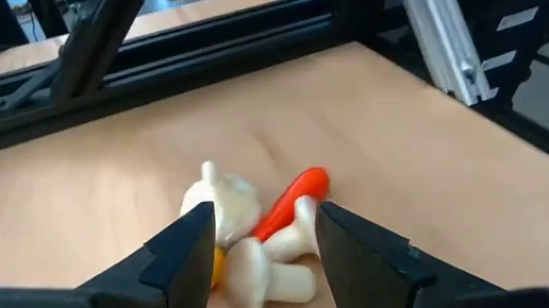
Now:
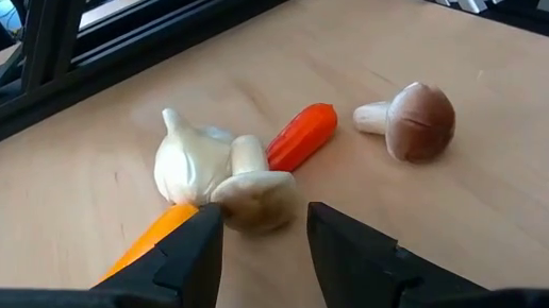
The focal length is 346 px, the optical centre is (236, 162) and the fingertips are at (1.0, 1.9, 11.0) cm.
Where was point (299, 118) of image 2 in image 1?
[300, 179]
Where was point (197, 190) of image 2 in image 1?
[220, 235]
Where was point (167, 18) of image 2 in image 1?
[193, 55]
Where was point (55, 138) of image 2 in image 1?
[77, 151]
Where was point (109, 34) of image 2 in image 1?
[137, 58]
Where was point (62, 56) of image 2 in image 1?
[95, 77]
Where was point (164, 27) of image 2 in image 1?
[190, 64]
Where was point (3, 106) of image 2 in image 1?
[31, 113]
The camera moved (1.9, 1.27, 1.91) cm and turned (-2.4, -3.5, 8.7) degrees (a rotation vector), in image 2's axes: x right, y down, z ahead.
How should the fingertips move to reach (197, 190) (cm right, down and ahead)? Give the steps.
Match in image 1: (220, 235)
Lens distortion: small
Corrected for the turn = (220, 235) rotated by (2.4, 3.5, -8.7) degrees = (251, 220)
Disparity in x = 251 - 197 = 54 px
Pixels from centre = 251 - 236 = 15 px
Depth = (focal length * move right - pixels from centre * move ahead) / disparity = (346 * 1.9 - 15 * 1.91) / 54 = (657.4 - 28.65) / 54 = 628.75 / 54 = 11.6 cm
Right of the camera = (x - centre x) * depth / focal length = (197 - 236) * 11.6 / 346 = -1.3 cm
Down from the camera = (y - centre y) * depth / focal length = (190 - 162) * 11.6 / 346 = 0.9 cm
From the fingertips = (right, down, depth) - fingertips = (-1.3, 0.9, 11.6) - (1.0, 1.9, 11.0) = (-2.3, -1.0, 0.6) cm
Between the fingers? maybe
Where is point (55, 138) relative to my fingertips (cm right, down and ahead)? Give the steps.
Match in image 1: (77, 151)
Lens distortion: small
Corrected for the turn = (77, 151) rotated by (2.4, 3.5, -8.7) degrees = (101, 159)
Disparity in x = 101 - 55 = 46 px
Pixels from centre = 101 - 236 = -135 px
Depth = (focal length * move right - pixels from centre * move ahead) / disparity = (346 * 1.9 - (-135) * 1.91) / 46 = (657.4 - (-257.85)) / 46 = 915.25 / 46 = 19.9 cm
Right of the camera = (x - centre x) * depth / focal length = (55 - 236) * 19.9 / 346 = -10.4 cm
Down from the camera = (y - centre y) * depth / focal length = (138 - 162) * 19.9 / 346 = -1.4 cm
From the fingertips = (right, down, depth) - fingertips = (-10.4, -1.4, 19.9) - (1.0, 1.9, 11.0) = (-11.4, -3.3, 8.9) cm
Between the fingers? no
